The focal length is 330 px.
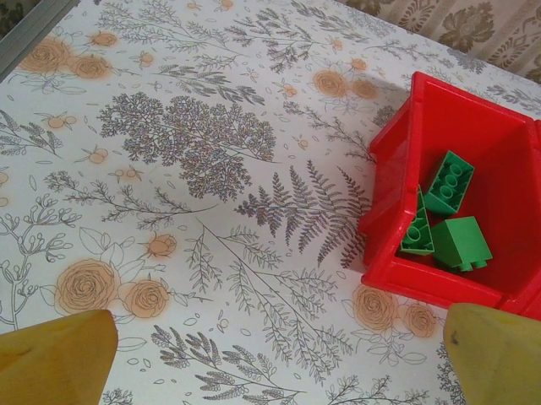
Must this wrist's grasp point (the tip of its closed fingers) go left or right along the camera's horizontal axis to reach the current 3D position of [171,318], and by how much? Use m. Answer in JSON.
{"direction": "left", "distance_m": 0.073}

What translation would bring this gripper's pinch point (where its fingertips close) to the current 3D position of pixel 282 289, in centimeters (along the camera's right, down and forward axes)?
(0.5, 3.3, 16.2)

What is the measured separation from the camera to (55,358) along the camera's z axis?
0.071 meters

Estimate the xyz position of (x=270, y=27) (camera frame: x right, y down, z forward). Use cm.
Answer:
(-0.4, -20.7, 38.5)

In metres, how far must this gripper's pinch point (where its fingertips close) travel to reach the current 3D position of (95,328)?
0.049

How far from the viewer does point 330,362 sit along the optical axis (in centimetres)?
24.0

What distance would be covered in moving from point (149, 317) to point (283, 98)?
24.1 centimetres

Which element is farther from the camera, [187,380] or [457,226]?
[457,226]

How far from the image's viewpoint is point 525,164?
27.4 cm

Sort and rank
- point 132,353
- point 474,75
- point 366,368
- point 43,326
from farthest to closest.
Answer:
1. point 474,75
2. point 366,368
3. point 132,353
4. point 43,326

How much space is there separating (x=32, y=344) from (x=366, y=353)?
0.232 meters

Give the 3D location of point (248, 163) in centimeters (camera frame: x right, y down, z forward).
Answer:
(-2.3, -3.6, 29.8)

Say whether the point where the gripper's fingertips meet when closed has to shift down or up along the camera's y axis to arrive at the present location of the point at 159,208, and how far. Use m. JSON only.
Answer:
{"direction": "up", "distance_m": 0.030}

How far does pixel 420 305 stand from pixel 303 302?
0.103 m

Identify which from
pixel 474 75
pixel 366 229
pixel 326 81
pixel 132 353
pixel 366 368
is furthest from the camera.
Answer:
pixel 474 75

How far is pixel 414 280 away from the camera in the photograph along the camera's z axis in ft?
0.793

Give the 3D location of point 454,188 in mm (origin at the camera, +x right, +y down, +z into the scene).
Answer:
(177, -14, 320)

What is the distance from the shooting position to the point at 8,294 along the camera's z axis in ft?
0.699

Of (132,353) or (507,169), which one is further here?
(507,169)

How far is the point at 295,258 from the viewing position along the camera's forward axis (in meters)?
0.269

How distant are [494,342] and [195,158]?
0.836 ft

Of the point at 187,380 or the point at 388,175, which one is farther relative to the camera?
the point at 388,175

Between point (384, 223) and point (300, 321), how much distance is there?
0.097 m

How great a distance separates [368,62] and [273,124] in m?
0.167

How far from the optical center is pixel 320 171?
0.312 meters

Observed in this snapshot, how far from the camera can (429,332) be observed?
26.8cm

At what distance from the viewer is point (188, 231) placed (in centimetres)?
25.8
